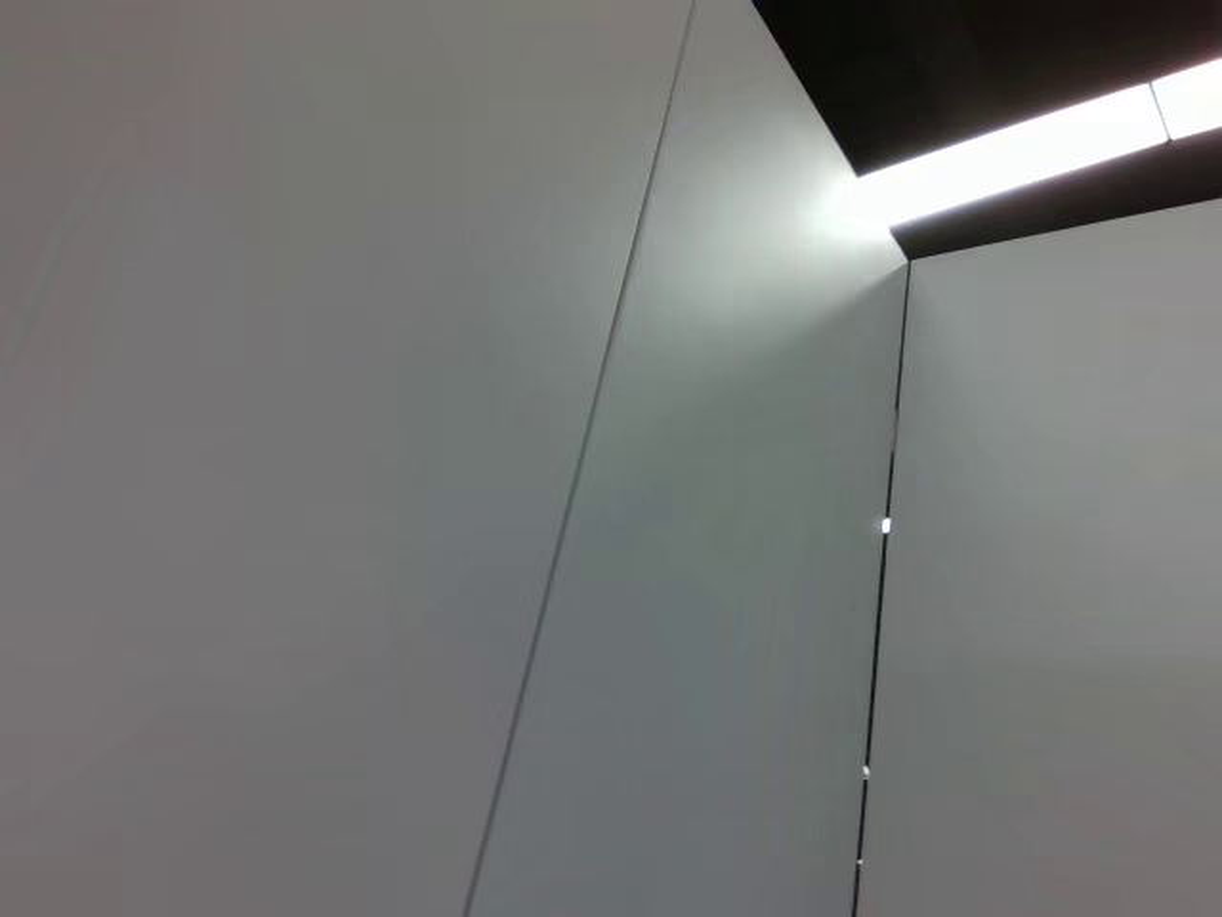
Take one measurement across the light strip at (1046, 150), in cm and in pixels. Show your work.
Physical size ≈ 14.9 cm
Edge pixels: (1036, 119), (1055, 177)
Apparent size = √((1055 − 1036)² + (177 − 119)²) = 61 px
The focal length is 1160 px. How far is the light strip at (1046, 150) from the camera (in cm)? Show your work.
Depth = focal length × physical size / apparent size = 1160 × 14.9 / 61 = 283.3 cm
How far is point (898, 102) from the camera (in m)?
2.768
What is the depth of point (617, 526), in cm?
65.3
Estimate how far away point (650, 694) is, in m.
0.656
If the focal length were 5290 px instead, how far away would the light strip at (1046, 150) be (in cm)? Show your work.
Depth = focal length × physical size / apparent size = 5290 × 14.9 / 61 = 1292.1 cm
